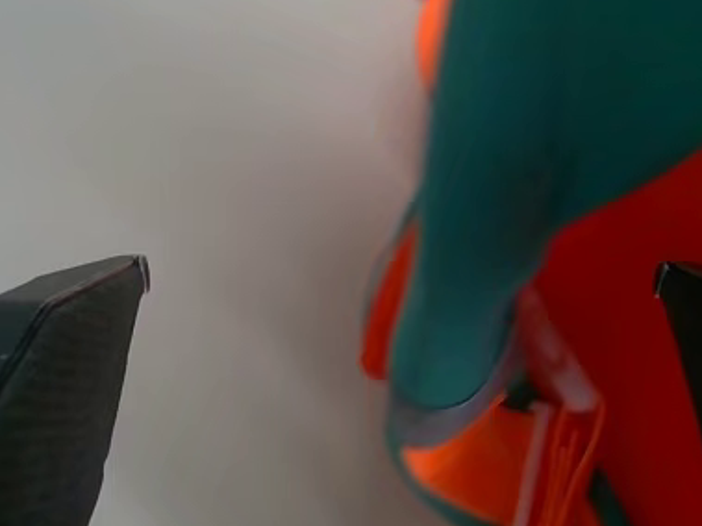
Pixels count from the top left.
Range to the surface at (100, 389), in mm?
88 mm
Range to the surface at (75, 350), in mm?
79 mm
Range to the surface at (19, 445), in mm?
66 mm
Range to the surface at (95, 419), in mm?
86 mm
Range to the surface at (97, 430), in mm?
87 mm
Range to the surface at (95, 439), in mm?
86 mm
